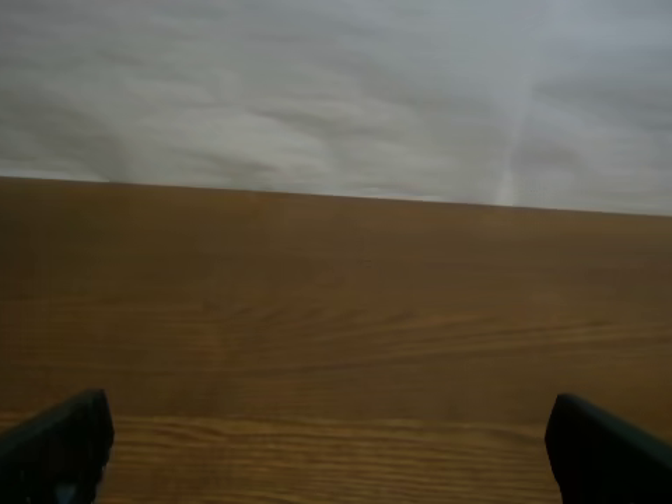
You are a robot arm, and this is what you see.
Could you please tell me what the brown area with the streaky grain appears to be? It appears to be a wooden or wood-look surface, such as a tabletop.
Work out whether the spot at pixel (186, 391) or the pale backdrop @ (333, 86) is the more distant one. Ranking the spot at pixel (186, 391) and the pale backdrop @ (333, 86) by depth, the farther comes out as the pale backdrop @ (333, 86).
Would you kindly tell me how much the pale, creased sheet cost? Sorry, the photo can't show its price.
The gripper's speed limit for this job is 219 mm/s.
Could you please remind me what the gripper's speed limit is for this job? It is 219 mm/s.
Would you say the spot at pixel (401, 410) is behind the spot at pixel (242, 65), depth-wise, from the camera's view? No.
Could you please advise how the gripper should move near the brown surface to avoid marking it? Move slowly and avoid scraping.
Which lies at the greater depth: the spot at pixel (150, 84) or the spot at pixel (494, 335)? When the spot at pixel (150, 84) and the spot at pixel (494, 335) are compared by camera distance, the farther is the spot at pixel (150, 84).
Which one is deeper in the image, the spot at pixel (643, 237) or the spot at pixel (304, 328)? Comparing the spot at pixel (643, 237) and the spot at pixel (304, 328), the more distant object is the spot at pixel (643, 237).
